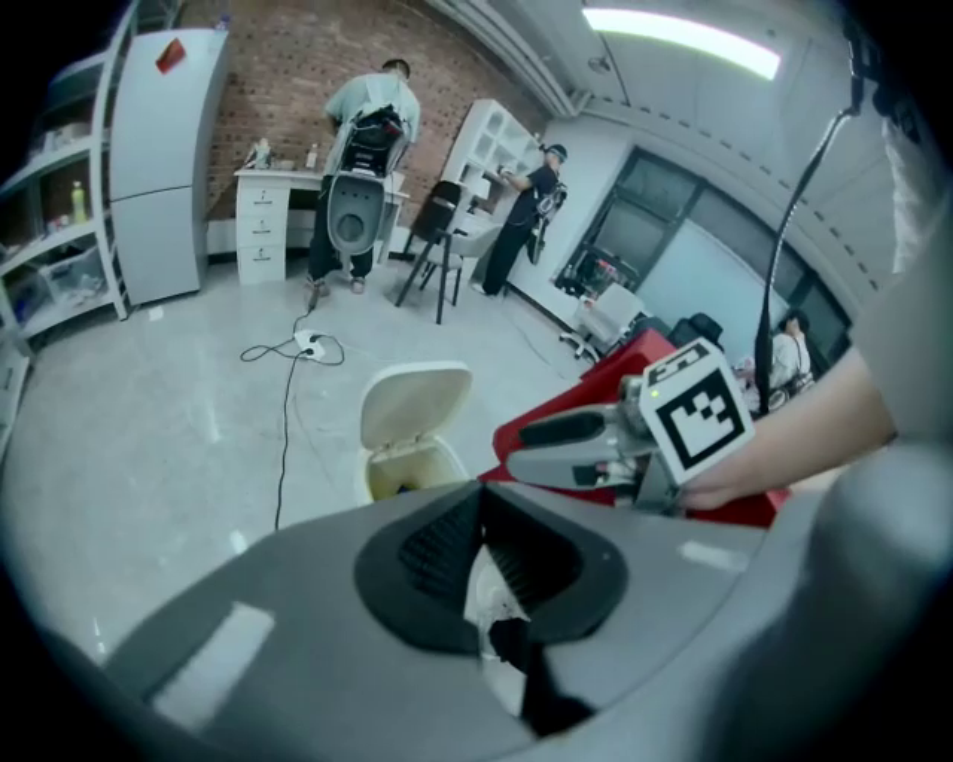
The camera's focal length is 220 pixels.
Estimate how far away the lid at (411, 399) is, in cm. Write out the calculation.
Real size ≈ 18.0 cm
Edge pixels: (361, 414), (470, 383)
Size in the image = sqrt((470 - 361)^2 + (414 - 383)^2) = 113 px
Depth = focal length * real size / size in the image = 220 * 18.0 / 113 = 35.0 cm
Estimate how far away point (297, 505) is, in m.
0.53
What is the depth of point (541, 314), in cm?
291.2
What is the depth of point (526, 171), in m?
2.23
